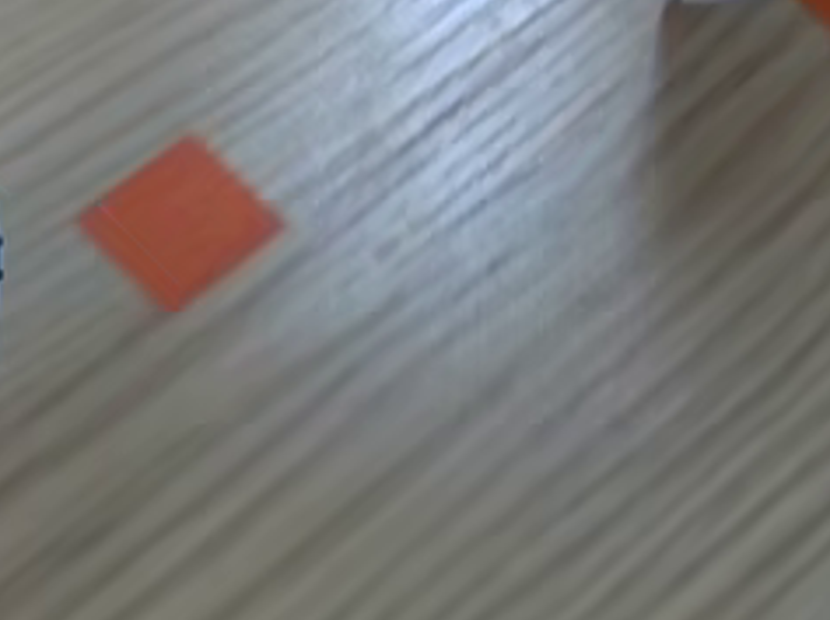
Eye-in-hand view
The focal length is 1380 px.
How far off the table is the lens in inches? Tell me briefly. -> The camera is 6.5 inches above the table.
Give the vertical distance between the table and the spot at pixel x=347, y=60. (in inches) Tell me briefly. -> The spot at pixel x=347, y=60 is 0.0 inches above the table.
